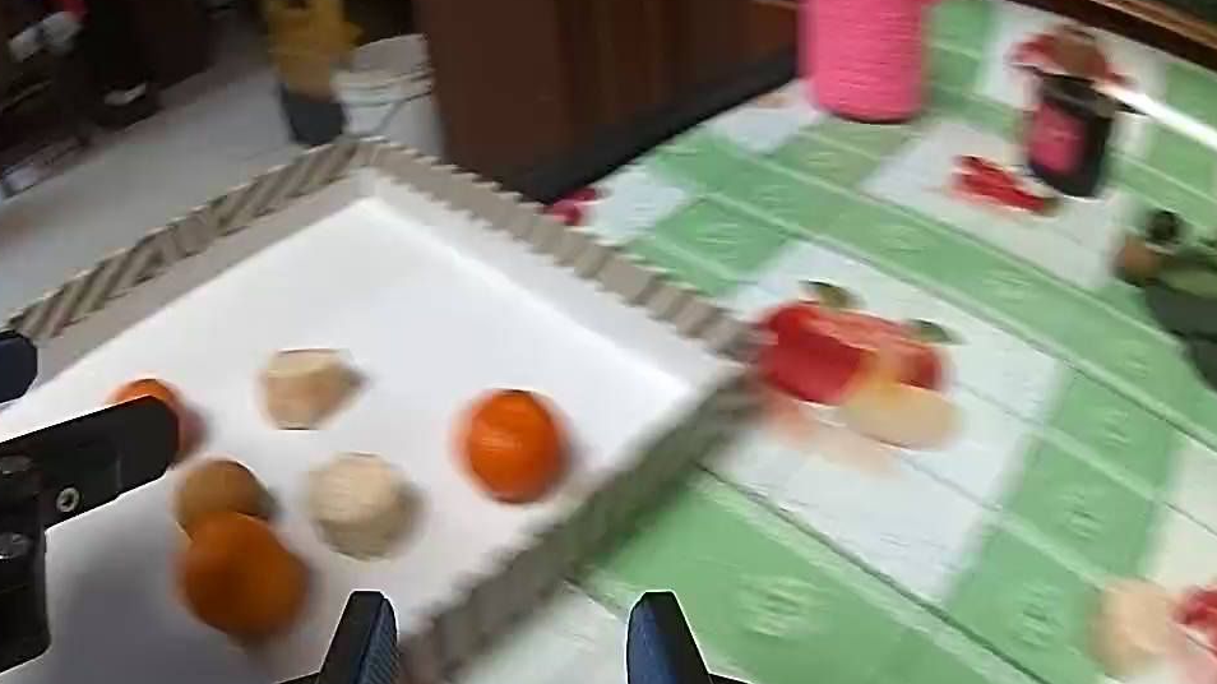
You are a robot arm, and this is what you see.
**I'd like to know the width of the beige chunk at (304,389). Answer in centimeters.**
Around 3.2 centimeters.

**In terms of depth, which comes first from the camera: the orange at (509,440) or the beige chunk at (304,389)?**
The orange.

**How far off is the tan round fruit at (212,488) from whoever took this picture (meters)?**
Around 0.224 meters.

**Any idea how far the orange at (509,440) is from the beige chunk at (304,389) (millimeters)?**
Around 80 millimeters.

